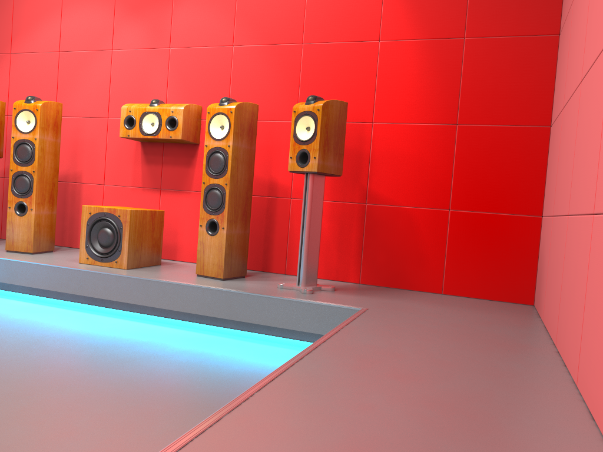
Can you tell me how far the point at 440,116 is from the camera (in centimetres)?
308

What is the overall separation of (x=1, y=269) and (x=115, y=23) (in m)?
1.93

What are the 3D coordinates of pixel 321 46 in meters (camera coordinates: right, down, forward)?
(0.13, -1.14, 3.32)

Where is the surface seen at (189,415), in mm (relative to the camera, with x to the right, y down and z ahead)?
(-367, 620, 1709)

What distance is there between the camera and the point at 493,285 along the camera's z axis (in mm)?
2989

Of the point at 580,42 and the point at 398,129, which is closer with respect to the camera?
the point at 580,42

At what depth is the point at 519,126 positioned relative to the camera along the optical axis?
9.62 feet

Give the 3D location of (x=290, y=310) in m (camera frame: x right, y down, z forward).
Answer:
(-0.06, 0.42, 2.57)

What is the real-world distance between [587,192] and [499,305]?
138 cm

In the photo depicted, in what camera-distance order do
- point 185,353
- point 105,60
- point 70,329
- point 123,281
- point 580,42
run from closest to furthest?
point 580,42 → point 185,353 → point 70,329 → point 123,281 → point 105,60

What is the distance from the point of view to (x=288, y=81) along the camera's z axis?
3.40m

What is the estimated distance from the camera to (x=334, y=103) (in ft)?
9.15

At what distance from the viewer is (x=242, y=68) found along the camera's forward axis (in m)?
3.51

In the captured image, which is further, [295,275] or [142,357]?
[295,275]

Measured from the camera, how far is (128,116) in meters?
3.54

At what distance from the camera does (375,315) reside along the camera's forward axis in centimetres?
231

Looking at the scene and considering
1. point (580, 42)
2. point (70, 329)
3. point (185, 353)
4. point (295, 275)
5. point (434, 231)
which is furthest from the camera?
point (295, 275)

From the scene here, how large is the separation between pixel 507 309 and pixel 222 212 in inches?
64.3

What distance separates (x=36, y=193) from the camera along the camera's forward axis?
3449 millimetres

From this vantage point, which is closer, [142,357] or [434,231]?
[142,357]

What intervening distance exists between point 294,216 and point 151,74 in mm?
1500

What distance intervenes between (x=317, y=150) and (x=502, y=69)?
1.19 m

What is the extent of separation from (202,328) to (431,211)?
4.87 feet
